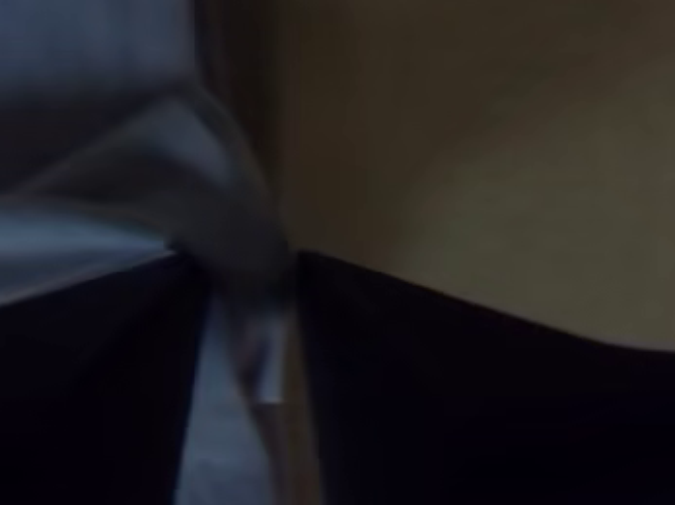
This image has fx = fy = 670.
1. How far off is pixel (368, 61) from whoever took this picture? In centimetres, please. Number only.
12.4
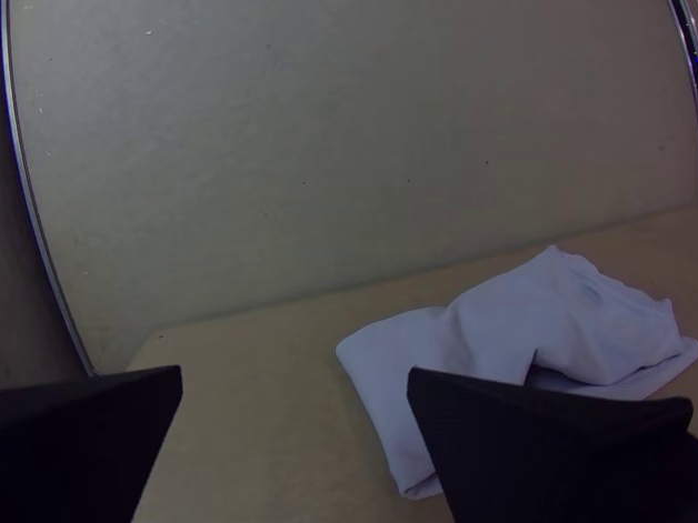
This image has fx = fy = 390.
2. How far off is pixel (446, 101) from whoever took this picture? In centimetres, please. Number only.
54.7
